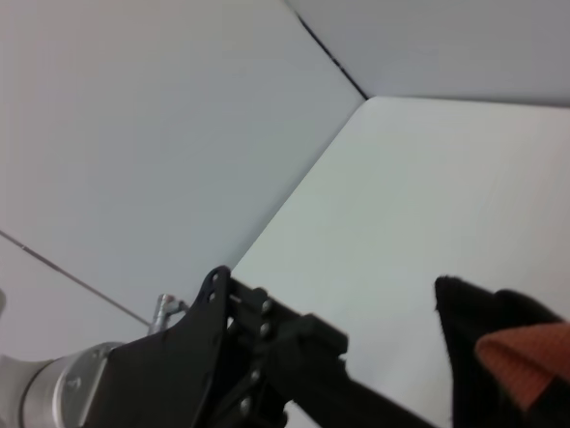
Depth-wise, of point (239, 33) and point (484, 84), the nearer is point (484, 84).
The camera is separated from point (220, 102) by 69 cm.
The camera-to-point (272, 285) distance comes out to 65 cm.
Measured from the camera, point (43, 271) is 63 cm away.
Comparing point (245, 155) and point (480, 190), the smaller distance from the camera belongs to point (480, 190).
